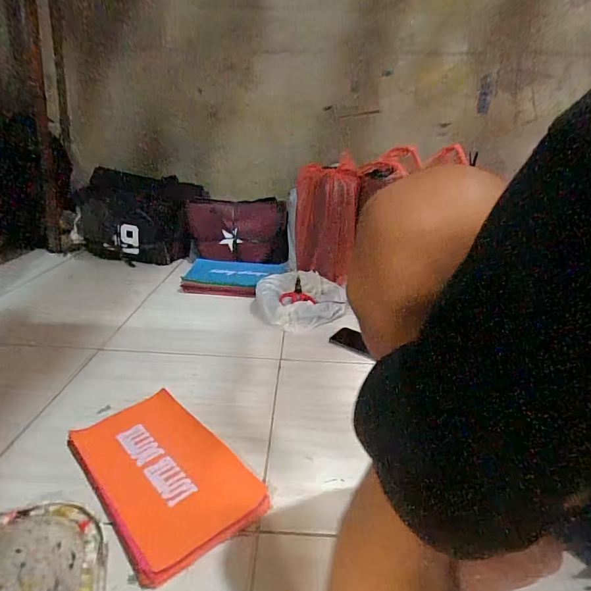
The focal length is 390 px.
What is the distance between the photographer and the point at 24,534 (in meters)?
0.243

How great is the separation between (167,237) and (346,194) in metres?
0.703

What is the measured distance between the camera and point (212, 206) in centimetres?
136.8

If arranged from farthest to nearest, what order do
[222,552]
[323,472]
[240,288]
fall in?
1. [240,288]
2. [323,472]
3. [222,552]

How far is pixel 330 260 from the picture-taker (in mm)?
1177

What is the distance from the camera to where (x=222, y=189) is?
1458mm

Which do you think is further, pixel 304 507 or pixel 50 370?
pixel 50 370

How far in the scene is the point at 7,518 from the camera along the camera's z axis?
0.240 meters

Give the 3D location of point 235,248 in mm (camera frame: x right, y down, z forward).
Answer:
(-223, -176, 1468)

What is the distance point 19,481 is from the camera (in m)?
0.557

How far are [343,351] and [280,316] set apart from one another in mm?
181

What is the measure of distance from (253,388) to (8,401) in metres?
0.464

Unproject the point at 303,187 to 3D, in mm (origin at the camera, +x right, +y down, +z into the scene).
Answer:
(23, -321, 1169)

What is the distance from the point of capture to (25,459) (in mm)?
593

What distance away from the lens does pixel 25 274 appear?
1.302 m

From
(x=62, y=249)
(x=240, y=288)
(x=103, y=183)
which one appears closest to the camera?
(x=240, y=288)

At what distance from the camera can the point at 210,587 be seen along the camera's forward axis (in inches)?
16.91

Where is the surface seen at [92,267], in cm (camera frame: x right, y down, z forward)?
(-72.6, -10.0, 140.1)

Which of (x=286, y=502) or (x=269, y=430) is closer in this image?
(x=286, y=502)

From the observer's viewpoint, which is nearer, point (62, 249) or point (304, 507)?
point (304, 507)

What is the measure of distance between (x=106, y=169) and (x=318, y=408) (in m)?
1.093

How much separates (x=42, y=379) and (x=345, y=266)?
2.662ft

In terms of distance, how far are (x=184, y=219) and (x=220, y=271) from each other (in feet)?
0.945
